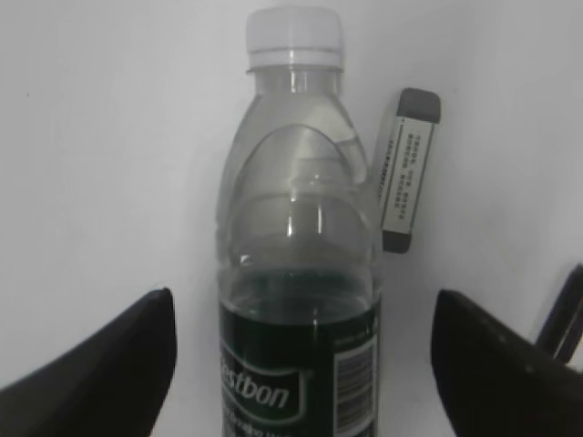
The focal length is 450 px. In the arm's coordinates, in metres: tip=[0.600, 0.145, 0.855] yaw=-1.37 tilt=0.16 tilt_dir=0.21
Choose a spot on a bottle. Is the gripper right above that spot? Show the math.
Bottle: pixel (298, 231)
Spot straight below the gripper: (300, 300)
Gap right in the image ≈ -0.001 m
Gap up in the image ≈ 0.021 m
Image right, in the arm's axes = (cos(yaw), sin(yaw)) = (cos(-1.37), sin(-1.37)) = (0.199, -0.980)
Image up, in the arm's axes = (-sin(yaw), cos(yaw)) = (0.980, 0.199)
Move = gap right * image right + gap up * image up = -0.001 * (0.199, -0.980) + 0.021 * (0.980, 0.199) = (0.020, 0.005) m
Goal = tip + move = (0.600, 0.145) + (0.020, 0.005) = (0.620, 0.150) m
Distance to move = sqrt(0.020^2 + 0.005^2) = 0.021 m
Lined up (within 0.02 m)? 0.021 >= 0.02, so no
